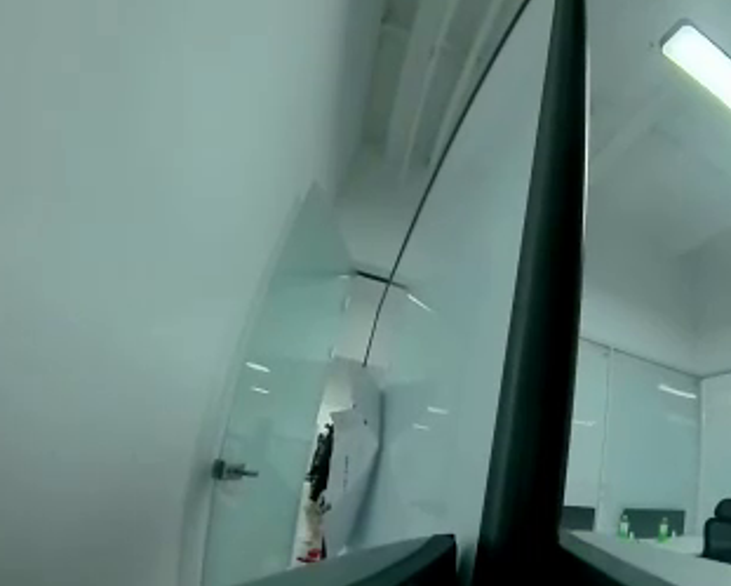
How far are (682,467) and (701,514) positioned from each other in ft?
1.642

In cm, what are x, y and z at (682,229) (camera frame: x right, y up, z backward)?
(273.8, 73.4, -237.8)

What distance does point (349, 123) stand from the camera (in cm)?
227.5

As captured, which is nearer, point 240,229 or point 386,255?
point 240,229

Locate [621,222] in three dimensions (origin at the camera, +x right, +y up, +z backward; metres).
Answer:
(2.215, 0.748, -2.658)

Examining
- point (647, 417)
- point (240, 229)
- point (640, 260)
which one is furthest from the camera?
point (640, 260)

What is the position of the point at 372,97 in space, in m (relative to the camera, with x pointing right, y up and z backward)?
(-0.013, 1.334, -2.437)

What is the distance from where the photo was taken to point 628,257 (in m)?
2.633

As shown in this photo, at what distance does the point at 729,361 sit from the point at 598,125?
2.332 m

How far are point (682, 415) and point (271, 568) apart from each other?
3333mm

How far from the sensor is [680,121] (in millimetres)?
1726

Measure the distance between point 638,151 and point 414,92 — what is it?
1642 mm

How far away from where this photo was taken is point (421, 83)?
207.7 centimetres

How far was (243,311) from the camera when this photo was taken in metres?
1.487

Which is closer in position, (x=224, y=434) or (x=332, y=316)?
(x=224, y=434)

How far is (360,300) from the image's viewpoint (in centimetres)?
246.7

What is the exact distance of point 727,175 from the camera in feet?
5.847

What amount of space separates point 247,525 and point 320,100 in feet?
6.354

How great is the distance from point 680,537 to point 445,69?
387.3 centimetres

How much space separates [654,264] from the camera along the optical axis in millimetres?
2631

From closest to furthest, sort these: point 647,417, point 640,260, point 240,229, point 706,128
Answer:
point 240,229 → point 706,128 → point 647,417 → point 640,260

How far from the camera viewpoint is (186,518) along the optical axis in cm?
112.3
